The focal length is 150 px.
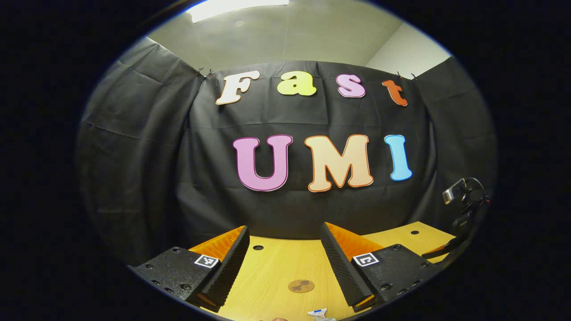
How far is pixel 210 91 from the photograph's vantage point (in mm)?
860

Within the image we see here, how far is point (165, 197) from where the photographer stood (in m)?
0.58

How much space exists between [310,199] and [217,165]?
54.5cm

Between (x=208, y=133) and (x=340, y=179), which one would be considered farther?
(x=208, y=133)

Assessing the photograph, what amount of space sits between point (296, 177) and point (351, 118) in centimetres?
48.5

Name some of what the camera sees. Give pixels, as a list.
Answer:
- coaster [300,286]

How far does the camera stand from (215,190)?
2.417 ft

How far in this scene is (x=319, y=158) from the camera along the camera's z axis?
69.5 cm

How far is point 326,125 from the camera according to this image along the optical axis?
0.72 metres

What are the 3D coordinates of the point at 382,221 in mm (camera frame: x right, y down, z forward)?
(566, 390, 635)

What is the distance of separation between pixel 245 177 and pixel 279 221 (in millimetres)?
317

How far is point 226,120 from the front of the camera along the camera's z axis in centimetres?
78.7

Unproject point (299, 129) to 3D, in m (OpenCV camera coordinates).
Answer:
(0.074, -0.203, 0.729)

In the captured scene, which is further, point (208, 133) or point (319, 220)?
point (208, 133)

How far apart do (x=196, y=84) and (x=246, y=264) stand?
1.43 meters

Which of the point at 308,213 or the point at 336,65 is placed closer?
the point at 308,213

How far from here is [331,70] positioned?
2.594ft

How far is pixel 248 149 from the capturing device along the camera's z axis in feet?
2.39
